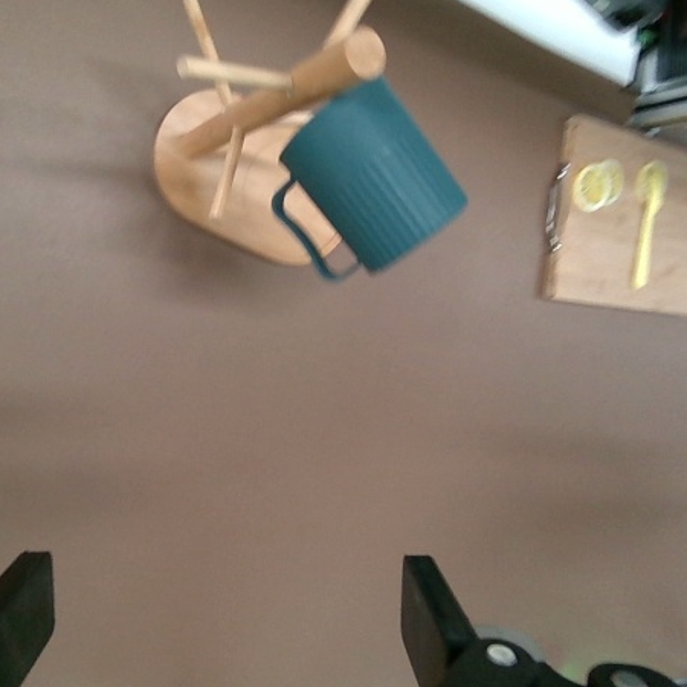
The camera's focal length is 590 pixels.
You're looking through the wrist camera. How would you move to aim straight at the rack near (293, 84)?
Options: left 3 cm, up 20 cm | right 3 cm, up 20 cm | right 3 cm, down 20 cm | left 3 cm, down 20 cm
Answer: right 3 cm, up 20 cm
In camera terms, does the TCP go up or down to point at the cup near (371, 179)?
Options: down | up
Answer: up
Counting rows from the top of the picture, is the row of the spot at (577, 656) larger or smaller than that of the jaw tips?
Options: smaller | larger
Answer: larger
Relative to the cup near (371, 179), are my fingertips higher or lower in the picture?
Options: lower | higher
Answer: lower
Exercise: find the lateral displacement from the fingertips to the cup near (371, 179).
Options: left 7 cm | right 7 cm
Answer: right 7 cm
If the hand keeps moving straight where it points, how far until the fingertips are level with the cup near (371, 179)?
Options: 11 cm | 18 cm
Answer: 18 cm
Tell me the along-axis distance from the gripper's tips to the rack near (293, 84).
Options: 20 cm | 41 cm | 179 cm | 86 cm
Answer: 20 cm
